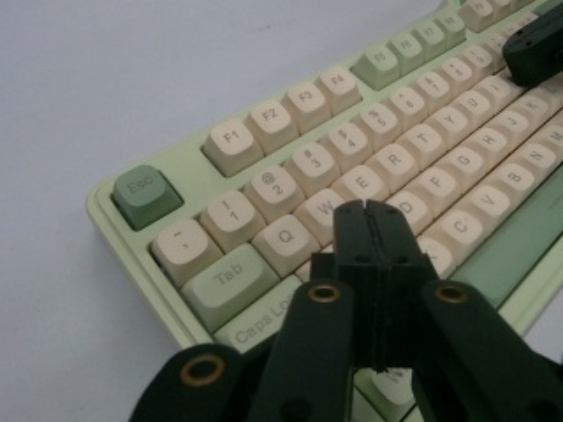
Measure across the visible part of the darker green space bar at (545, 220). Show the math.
Physical span ~ 1.7 cm
Opposite edges: (526, 202), (560, 235)
Span in pixels = sqrt((560 - 526)**2 + (235 - 202)**2) = 47 px
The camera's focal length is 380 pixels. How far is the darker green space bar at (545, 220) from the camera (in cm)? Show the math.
Distance = focal length * physical span / span in pixels = 380 * 1.7 / 47 = 13.7 cm
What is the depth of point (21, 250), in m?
0.155
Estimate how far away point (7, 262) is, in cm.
15.2
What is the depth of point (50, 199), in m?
0.170
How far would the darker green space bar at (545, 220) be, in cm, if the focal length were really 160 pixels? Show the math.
Distance = focal length * physical span / span in pixels = 160 * 1.7 / 47 = 5.8 cm
